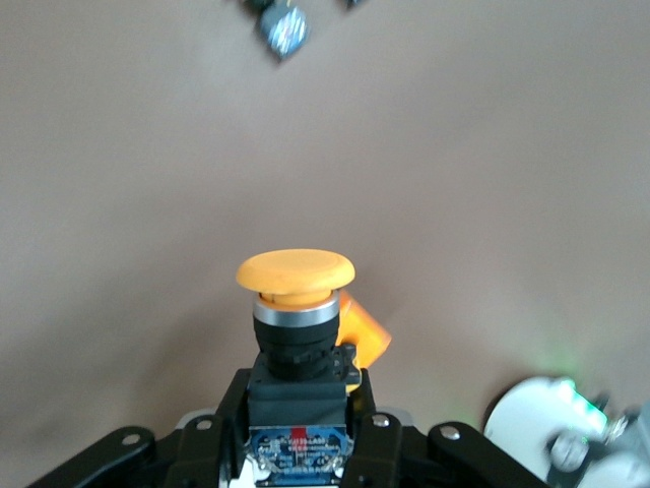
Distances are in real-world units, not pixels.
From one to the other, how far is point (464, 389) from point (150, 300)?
467 mm

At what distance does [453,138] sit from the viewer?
0.47 meters

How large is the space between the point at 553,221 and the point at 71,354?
63.0cm

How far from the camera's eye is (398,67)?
431 mm

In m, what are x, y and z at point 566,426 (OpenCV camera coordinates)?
(0.338, 0.256, 0.551)

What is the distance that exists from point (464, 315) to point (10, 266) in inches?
21.26

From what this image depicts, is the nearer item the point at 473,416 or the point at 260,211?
the point at 260,211

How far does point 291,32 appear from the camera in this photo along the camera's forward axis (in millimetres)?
366

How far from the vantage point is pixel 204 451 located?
0.331ft

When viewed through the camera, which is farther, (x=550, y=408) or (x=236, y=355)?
(x=550, y=408)

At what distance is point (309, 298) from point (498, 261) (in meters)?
0.48

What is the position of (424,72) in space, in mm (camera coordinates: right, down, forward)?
(109, -195, 441)

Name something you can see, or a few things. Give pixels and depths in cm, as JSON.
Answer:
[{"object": "yellow button", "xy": [294, 272], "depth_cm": 13.1}]

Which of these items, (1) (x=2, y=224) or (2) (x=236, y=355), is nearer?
(1) (x=2, y=224)

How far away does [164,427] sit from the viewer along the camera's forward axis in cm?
47.3

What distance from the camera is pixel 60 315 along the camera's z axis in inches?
15.91

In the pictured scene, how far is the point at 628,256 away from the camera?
619mm

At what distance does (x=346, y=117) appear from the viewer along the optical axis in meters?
0.43
